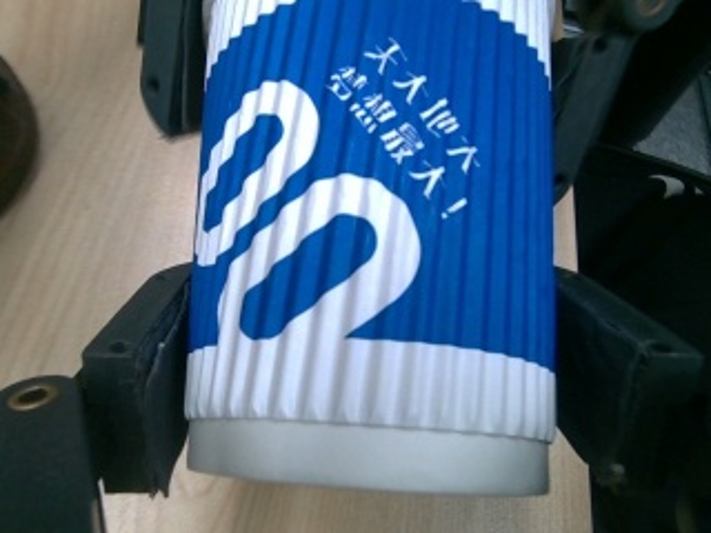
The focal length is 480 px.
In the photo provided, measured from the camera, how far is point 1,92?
163 mm

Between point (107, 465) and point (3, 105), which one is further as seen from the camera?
point (3, 105)

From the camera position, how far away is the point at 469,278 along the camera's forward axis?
59 millimetres

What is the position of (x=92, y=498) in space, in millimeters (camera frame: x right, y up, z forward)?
(-27, -24, 46)

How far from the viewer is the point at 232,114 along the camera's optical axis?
0.06 metres

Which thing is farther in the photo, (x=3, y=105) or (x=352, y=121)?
(x=3, y=105)

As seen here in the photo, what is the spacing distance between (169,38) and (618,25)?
0.09 m

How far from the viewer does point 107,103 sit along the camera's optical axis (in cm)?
18.6

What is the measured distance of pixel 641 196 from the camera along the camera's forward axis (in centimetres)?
32.3

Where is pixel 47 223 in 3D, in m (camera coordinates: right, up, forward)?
(-0.110, 0.016, 0.162)

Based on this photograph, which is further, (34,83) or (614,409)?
(34,83)

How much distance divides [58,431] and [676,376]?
7.8 cm

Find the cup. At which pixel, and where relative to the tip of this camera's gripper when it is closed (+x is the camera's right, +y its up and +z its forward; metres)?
(374, 256), offset (0.002, 0.008, -0.057)

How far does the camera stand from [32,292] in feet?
0.50

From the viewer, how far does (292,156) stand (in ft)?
0.19

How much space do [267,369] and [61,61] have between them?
20.1cm

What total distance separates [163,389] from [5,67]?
16.9cm

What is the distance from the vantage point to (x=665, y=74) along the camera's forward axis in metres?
0.41
